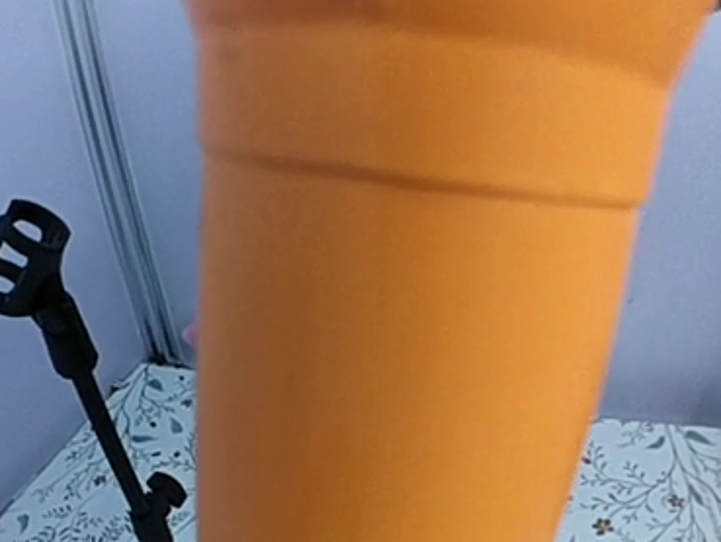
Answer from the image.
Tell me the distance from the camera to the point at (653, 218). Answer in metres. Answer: 0.589 meters.
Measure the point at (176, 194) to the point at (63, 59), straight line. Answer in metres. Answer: 0.206 meters.
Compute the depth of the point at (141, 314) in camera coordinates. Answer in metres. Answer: 0.818 meters.
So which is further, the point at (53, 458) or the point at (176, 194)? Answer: The point at (176, 194).
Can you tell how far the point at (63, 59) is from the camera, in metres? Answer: 0.667 meters.
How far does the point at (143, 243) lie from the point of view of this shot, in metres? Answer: 0.785 meters.
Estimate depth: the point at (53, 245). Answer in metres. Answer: 0.293 meters.
